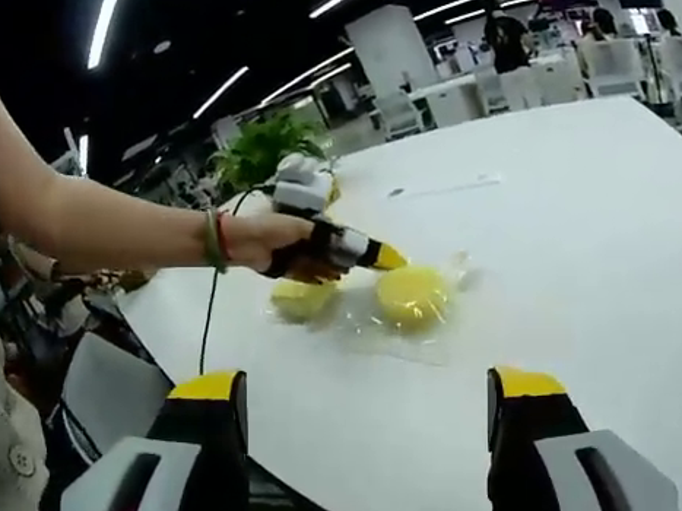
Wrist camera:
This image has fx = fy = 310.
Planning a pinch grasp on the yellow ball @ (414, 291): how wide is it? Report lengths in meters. 0.076 meters
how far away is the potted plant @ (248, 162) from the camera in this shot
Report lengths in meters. 0.924 meters
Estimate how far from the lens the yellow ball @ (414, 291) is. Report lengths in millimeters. 329 millimeters
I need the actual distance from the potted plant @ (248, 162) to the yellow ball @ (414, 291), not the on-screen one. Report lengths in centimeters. 79.4 centimeters
